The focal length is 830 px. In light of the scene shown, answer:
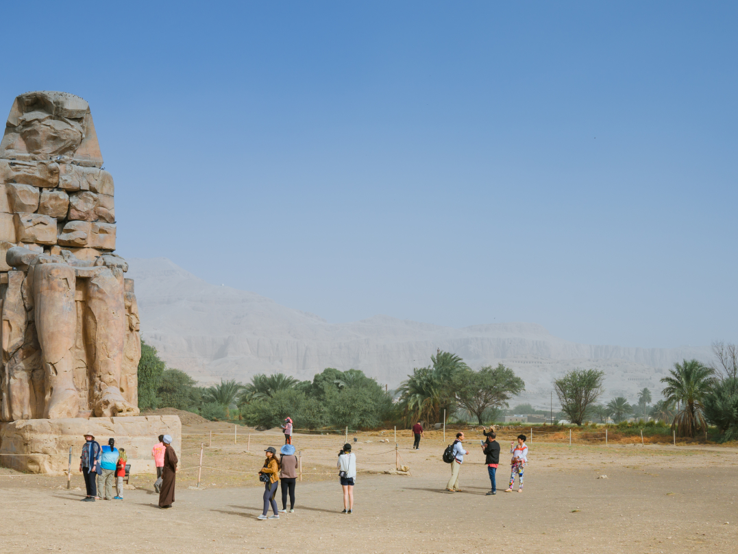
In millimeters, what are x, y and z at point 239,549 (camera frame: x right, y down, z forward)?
(-1868, 3927, 11648)

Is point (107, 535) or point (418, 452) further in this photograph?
point (418, 452)

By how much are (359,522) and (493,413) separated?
184ft

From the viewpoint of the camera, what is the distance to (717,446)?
39.9 m

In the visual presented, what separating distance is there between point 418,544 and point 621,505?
6614 millimetres

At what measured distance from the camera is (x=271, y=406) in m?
56.7

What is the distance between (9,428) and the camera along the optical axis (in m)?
20.1

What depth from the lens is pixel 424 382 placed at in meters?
55.8

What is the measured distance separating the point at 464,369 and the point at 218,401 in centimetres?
2261

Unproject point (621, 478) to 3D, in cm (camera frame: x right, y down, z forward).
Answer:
(719, 577, 2387)

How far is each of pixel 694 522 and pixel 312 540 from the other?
7133mm

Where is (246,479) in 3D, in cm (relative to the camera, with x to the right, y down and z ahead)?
(-334, 551, 2210)

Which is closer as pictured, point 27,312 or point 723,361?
point 27,312

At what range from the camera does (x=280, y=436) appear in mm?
41325

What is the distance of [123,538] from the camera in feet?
39.2

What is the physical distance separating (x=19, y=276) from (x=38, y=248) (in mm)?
1359

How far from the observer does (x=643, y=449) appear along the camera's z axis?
3758 centimetres

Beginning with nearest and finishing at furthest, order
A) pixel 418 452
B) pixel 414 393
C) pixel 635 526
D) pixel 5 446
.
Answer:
pixel 635 526, pixel 5 446, pixel 418 452, pixel 414 393

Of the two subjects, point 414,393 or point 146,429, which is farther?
point 414,393

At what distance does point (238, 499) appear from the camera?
17684 mm

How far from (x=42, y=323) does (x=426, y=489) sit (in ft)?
34.2

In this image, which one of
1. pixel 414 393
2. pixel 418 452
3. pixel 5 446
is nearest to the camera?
pixel 5 446

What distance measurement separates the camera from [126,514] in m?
14.2
